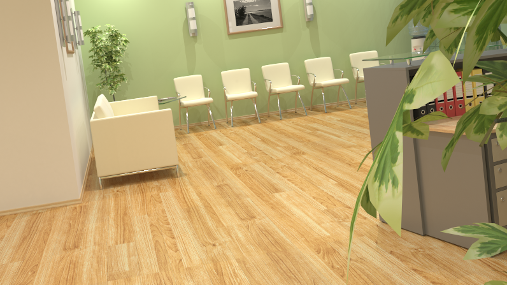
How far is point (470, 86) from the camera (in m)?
3.724
